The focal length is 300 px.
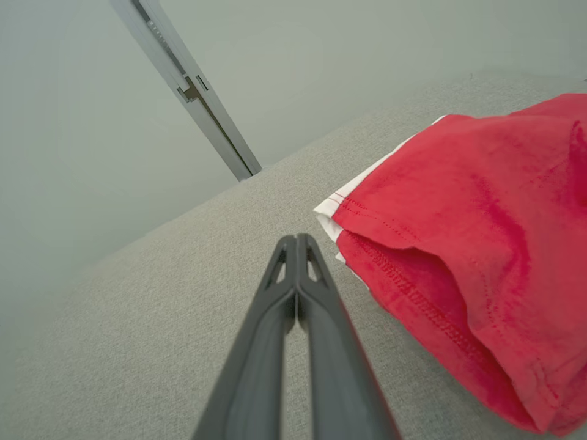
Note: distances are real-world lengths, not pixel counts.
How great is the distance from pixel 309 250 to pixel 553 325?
0.11m

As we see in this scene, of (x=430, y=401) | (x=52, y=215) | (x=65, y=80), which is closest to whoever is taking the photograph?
(x=430, y=401)

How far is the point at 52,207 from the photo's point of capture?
2.465 ft

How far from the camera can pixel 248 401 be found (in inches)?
2.15

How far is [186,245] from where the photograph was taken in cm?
40.5

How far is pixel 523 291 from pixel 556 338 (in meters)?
0.02

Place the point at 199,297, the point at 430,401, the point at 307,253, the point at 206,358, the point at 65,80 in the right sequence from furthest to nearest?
the point at 65,80, the point at 199,297, the point at 206,358, the point at 430,401, the point at 307,253

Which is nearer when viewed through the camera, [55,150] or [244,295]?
[244,295]

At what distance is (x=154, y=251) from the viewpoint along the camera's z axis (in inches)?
17.30

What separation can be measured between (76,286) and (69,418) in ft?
0.91

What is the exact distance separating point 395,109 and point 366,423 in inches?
17.61

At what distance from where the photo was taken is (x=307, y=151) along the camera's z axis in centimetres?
45.6

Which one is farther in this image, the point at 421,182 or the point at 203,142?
the point at 203,142

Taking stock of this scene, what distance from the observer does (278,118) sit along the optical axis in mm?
716

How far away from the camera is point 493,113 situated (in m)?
0.32

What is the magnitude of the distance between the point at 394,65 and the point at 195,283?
636mm

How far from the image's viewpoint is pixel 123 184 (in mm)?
752

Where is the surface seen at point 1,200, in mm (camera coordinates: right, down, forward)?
(-728, -48, 718)

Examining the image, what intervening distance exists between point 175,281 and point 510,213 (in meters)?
0.33

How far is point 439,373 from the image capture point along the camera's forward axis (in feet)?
0.58

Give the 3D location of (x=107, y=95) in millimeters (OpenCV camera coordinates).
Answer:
(-398, -269, 632)

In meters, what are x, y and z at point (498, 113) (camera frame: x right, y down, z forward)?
(0.216, -0.112, 0.318)

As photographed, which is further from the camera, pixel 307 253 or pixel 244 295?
pixel 244 295
